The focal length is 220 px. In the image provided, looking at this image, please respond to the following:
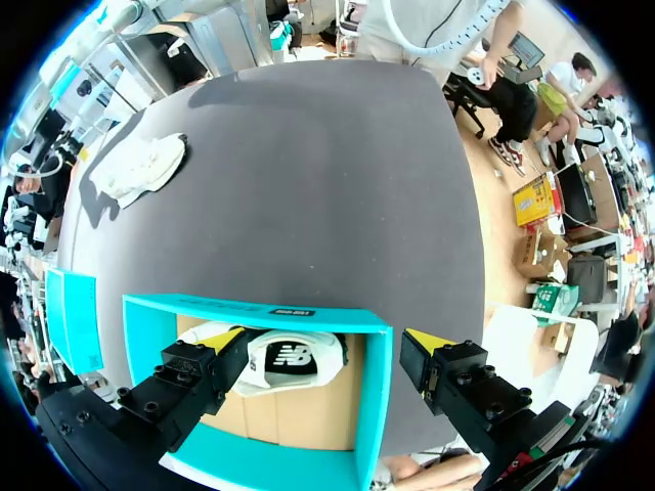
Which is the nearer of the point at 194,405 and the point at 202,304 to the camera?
the point at 194,405

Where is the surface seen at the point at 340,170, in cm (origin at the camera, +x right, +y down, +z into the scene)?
(2.7, -14.6, 37.4)

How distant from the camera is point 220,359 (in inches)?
2.94

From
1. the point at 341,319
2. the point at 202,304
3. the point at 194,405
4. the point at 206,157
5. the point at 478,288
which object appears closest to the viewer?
the point at 194,405

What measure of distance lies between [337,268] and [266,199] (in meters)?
0.174

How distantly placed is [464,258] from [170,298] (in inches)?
20.12

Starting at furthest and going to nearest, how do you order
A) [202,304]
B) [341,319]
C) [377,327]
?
1. [202,304]
2. [341,319]
3. [377,327]

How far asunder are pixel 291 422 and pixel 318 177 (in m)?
0.455

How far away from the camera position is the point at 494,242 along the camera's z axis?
1.071 meters

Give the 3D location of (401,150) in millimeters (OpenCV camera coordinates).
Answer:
(150, -197, 377)

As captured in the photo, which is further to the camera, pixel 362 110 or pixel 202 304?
pixel 362 110

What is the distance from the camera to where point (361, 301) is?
1.107 ft

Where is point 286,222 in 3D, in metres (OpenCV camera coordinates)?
(-0.067, -0.048, 0.363)

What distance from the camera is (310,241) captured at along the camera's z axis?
0.356 m

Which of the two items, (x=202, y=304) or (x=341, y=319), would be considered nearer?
(x=341, y=319)

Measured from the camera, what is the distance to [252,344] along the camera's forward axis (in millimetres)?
239

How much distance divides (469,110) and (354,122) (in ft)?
4.911

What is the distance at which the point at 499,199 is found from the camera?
112.1cm

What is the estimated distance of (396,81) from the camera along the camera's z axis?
16.28 inches

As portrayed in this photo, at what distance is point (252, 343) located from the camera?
240 mm

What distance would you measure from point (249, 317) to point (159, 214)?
0.378 meters

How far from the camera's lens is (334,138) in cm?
38.6

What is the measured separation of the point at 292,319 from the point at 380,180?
28.3cm
